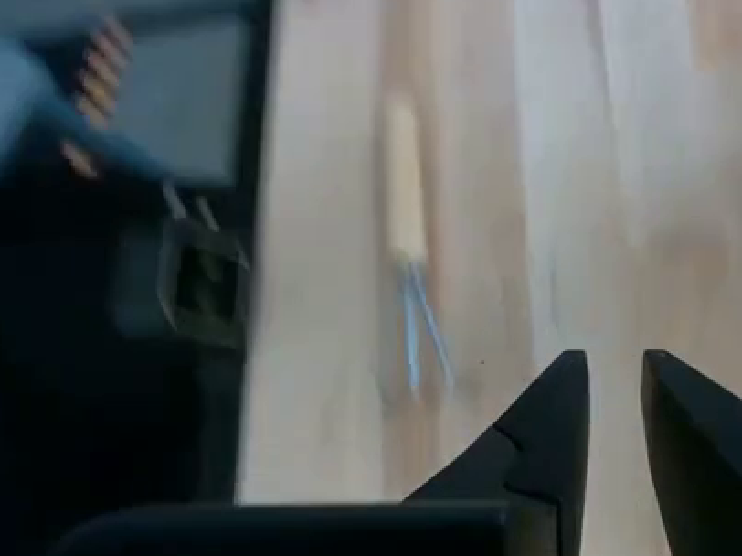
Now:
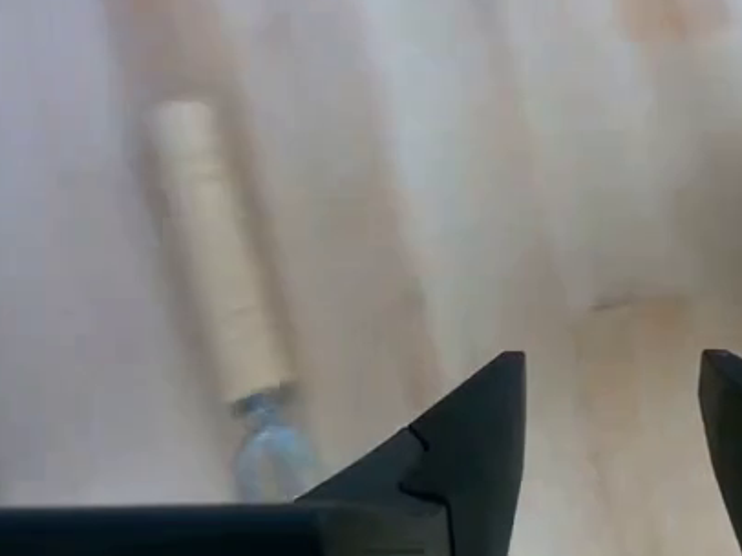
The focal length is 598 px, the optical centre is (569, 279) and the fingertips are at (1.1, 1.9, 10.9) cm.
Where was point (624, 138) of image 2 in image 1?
[687, 128]
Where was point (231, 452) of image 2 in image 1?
[388, 296]
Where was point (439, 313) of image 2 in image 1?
[535, 234]
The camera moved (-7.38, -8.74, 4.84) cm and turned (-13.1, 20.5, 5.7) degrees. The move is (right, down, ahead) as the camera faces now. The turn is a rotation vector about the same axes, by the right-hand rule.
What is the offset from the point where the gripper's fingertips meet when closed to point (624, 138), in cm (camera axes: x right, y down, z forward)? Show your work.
In image 1: (687, 128)
Lens distortion: small
Without the rotation = (687, 128) rotated by (13.1, -20.5, -5.7) degrees = (446, -31)
Parallax in x = 446 - 624 = -178 px
Pixels from centre = 446 - 569 = -123 px
Depth = (focal length * move right - pixels from centre * move ahead) / parallax = (598 * (-7.38) - (-123) * 4.84) / (-178) = (-4413.24 - (-595.32)) / (-178) = -3817.92 / (-178) = 21.4 cm
Right of the camera = (x - centre x) * depth / focal length = (624 - 569) * 21.4 / 598 = 2.0 cm
Down from the camera = (y - centre y) * depth / focal length = (138 - 279) * 21.4 / 598 = -5.0 cm
Offset = (right, down, depth) - fingertips = (2.0, -5.0, 21.4) - (1.1, 1.9, 10.9) = (0.9, -6.9, 10.5) cm
Between the fingers? no
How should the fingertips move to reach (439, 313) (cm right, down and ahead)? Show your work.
In image 1: (535, 234)
Lens distortion: small
Without the rotation = (535, 234) rotated by (13.1, -20.5, -5.7) degrees = (285, 95)
Parallax in y = 95 - 313 = -218 px
Pixels from centre = 95 - 279 = -184 px
Depth = (focal length * move down - pixels from centre * move ahead) / parallax = (598 * (-8.74) - (-184) * 4.84) / (-218) = (-5226.52 - (-890.56)) / (-218) = -4335.96 / (-218) = 19.9 cm
Right of the camera = (x - centre x) * depth / focal length = (439 - 569) * 19.9 / 598 = -4.3 cm
Down from the camera = (y - centre y) * depth / focal length = (313 - 279) * 19.9 / 598 = 1.1 cm
Offset = (right, down, depth) - fingertips = (-4.3, 1.1, 19.9) - (1.1, 1.9, 10.9) = (-5.4, -0.8, 9.0) cm
Between the fingers? no
